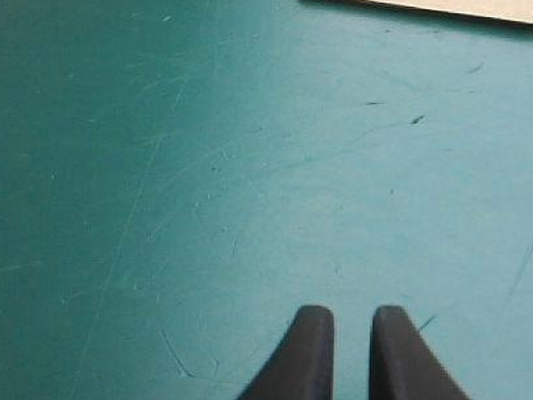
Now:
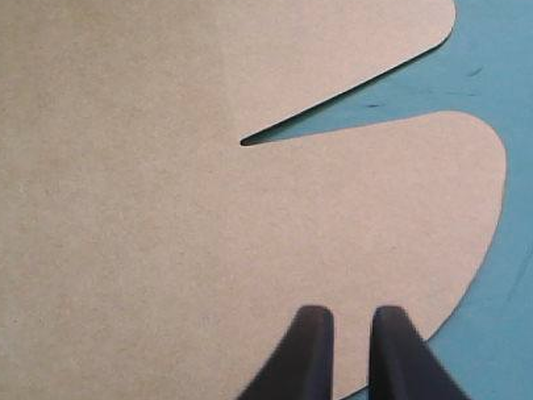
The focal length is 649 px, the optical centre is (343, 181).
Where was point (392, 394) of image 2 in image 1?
on the gripper
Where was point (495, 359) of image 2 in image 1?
[494, 357]
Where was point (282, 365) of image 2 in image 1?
on the gripper
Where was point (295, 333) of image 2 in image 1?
on the gripper
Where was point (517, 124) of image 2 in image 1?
[517, 121]
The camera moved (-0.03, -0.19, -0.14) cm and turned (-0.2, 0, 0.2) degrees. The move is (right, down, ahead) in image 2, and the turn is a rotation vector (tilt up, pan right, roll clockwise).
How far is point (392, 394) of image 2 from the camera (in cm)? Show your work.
In image 1: it moves with the camera, so can't triangulate
Estimated depth ~ 8.8 cm
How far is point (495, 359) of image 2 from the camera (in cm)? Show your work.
In image 1: (494, 357)
Lens distortion: small
Without the rotation = (494, 357) rotated by (0.2, 0, -0.2) degrees = (494, 354)
Shift in y = 354 - 359 = -5 px, too small to triangulate
Estimated depth ~ 21.7 cm
